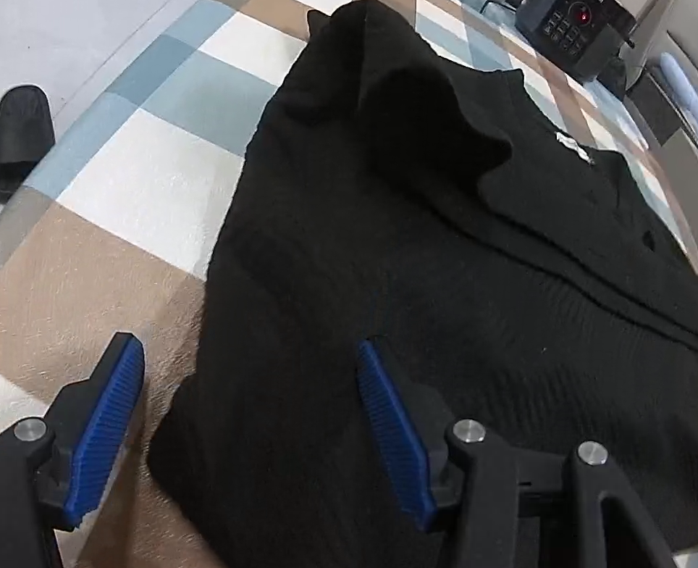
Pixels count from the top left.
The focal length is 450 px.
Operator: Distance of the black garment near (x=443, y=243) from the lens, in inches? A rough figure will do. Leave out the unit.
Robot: 8
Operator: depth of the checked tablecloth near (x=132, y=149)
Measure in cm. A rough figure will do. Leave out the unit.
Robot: 16
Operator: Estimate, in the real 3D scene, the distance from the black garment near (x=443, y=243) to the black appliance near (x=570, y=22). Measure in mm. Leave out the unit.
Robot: 958
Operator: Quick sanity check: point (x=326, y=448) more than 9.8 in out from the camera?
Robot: No.
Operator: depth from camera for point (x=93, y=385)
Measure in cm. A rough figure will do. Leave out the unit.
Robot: 9
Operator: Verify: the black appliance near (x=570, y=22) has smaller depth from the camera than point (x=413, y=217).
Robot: No.
